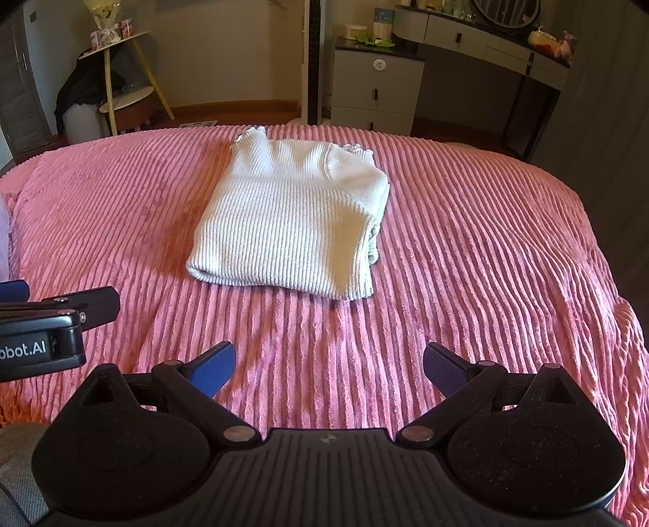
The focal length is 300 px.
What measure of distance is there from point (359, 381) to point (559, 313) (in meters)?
0.206

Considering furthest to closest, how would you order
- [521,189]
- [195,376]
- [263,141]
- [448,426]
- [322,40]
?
[322,40]
[521,189]
[263,141]
[195,376]
[448,426]

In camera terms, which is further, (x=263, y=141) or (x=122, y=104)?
(x=122, y=104)

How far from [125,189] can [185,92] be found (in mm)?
1806

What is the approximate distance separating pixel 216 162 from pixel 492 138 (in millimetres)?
1984

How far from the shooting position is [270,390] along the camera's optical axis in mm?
167

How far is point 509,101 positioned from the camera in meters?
1.425

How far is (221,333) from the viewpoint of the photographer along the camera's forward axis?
0.186 m

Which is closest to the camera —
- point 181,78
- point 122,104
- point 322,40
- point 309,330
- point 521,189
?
point 309,330

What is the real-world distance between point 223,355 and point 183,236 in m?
0.165

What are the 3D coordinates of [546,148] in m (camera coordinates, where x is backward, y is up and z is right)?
(-1.206, 0.693, 1.162)

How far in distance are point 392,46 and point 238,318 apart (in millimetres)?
1472

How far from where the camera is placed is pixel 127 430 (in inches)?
1.91

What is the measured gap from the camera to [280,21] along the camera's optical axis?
1.219 metres

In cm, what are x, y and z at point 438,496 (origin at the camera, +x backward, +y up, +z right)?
(-3.9, -3.7, 1.9)

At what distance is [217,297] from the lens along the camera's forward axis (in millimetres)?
202

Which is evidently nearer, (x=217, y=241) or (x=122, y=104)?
(x=217, y=241)

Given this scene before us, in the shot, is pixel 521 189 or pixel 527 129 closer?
pixel 521 189

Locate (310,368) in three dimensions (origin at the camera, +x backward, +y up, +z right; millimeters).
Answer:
(-178, -55, -11)

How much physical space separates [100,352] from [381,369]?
0.646 ft

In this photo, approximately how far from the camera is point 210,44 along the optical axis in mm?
1298

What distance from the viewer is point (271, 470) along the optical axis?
4.6 centimetres

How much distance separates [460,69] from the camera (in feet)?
4.339
